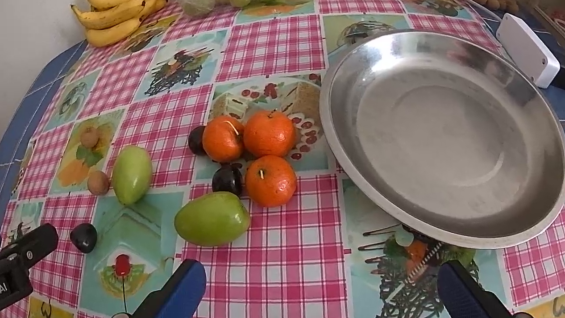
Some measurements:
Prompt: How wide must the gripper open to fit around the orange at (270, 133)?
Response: 3.9 cm

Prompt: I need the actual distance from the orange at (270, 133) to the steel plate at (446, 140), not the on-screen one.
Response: 14.7 cm

